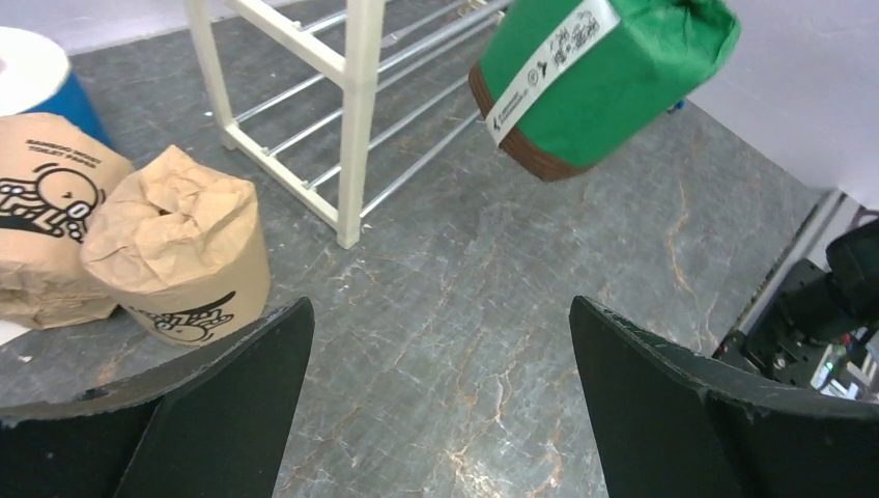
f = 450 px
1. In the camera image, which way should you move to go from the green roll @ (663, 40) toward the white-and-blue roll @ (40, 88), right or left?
Left
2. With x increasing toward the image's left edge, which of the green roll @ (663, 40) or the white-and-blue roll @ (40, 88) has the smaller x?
The green roll
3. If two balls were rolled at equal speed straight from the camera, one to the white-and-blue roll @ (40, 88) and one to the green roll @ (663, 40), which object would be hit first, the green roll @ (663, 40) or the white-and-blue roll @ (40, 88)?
The green roll
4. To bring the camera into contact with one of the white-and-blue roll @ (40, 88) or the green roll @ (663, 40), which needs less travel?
The green roll
